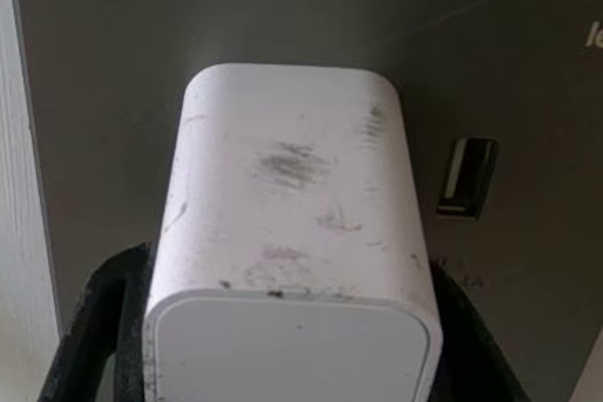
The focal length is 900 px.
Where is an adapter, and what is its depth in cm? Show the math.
Position in the image: (289, 353)
Edge pixels: (143, 343), (441, 343)
Size in the image = 441 - 143 = 298 px
Physical size ≈ 3.1 cm
Depth = focal length * physical size / size in the image = 900 * 3.1 / 298 = 9.4 cm
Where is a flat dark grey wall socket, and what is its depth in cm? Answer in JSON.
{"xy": [584, 217], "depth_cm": 13.8}
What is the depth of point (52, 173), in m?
0.14
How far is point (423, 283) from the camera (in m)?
0.09
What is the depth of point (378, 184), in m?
0.10
